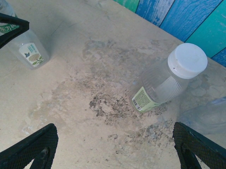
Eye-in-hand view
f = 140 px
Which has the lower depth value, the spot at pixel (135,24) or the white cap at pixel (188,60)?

white cap at pixel (188,60)

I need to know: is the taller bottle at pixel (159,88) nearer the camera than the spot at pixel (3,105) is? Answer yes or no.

Yes.

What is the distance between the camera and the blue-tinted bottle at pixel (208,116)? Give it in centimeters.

23.3

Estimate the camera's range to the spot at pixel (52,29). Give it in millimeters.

390

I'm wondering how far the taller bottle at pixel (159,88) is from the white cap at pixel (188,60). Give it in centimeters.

5.8

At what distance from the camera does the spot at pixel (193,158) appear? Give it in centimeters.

7.9

